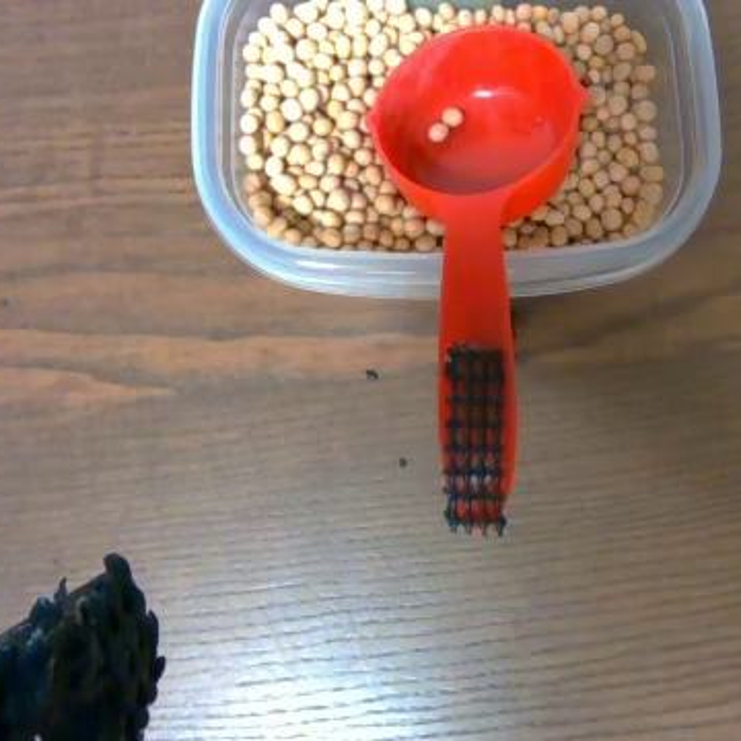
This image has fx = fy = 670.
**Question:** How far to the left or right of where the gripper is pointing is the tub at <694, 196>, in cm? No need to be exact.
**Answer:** Right: 7 centimeters.

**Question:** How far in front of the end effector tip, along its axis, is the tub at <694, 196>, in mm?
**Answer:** 132 millimeters.

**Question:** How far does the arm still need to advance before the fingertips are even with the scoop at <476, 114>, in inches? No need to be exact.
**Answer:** 7 inches.

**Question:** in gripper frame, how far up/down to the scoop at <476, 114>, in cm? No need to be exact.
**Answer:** Up: 5 centimeters.

